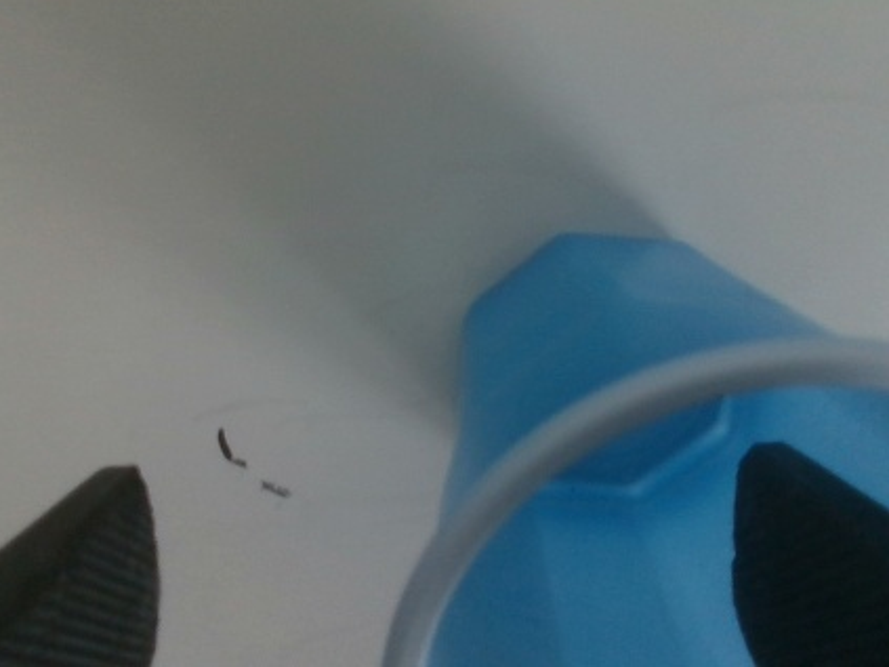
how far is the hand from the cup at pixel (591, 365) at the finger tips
0.050 meters.
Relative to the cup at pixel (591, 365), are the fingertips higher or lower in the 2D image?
Lower.
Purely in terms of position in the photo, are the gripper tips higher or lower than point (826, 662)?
Higher.
